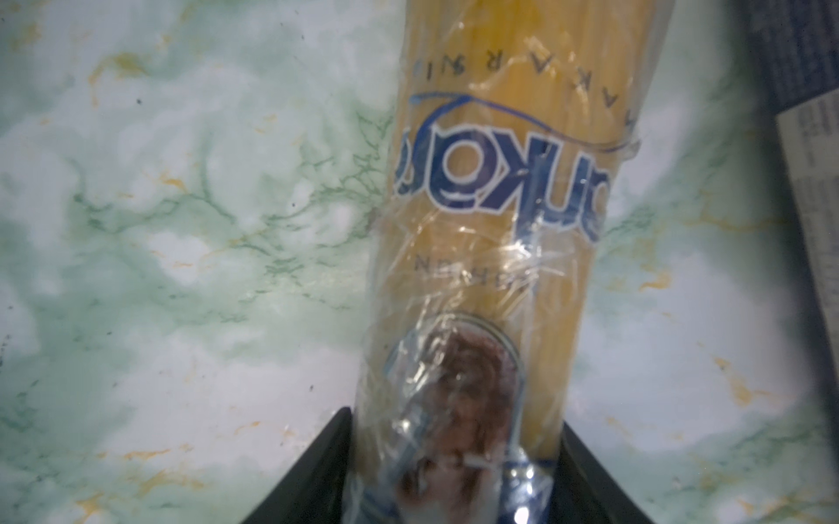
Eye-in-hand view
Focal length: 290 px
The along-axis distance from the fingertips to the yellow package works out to 5 millimeters.
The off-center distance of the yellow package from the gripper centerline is 17 millimeters to the right.
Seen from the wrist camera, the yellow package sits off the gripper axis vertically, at 90 millimeters up.
